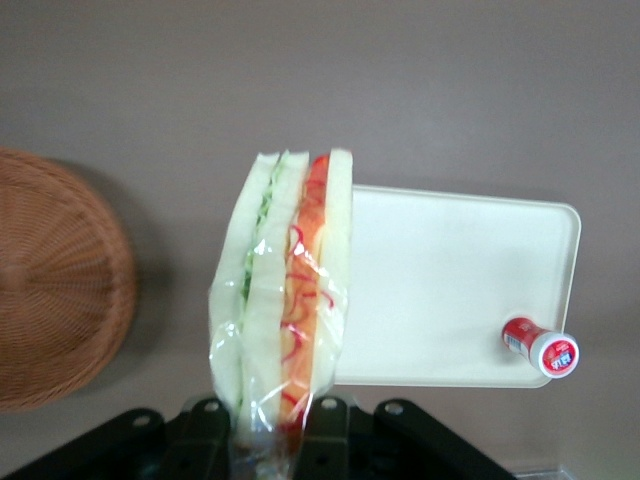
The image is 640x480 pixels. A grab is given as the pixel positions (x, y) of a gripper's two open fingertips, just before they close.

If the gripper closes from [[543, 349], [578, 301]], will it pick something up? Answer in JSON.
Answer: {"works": false, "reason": "finger_hits_object"}

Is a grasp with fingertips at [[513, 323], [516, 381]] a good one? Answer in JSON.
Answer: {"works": false, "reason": "slips"}

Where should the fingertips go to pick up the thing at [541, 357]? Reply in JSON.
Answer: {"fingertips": [[527, 372], [558, 322]]}

